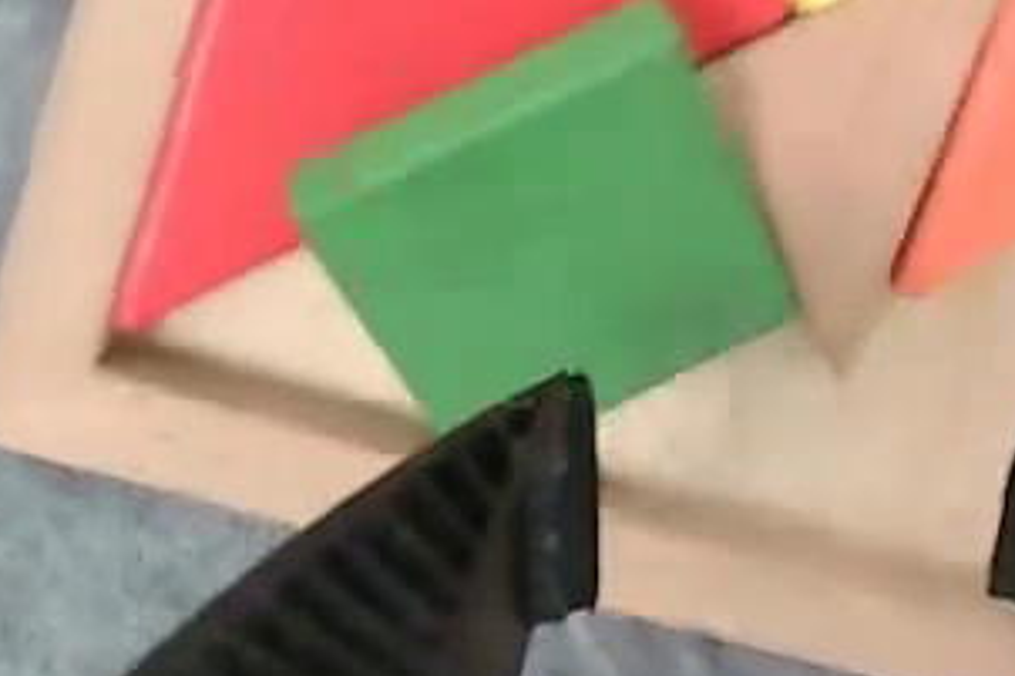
Input: Is the green square at 542,216 more than 50 mm wide, edge to edge?
Output: no
Input: What's the range from the camera to the square wooden tray at 156,72? [mm] No need to be exact.
Output: Roughly 134 mm.
Input: how far the green square at 542,216 from the square wooden tray at 156,72
[mm] No need to be exact.
Output: approx 37 mm
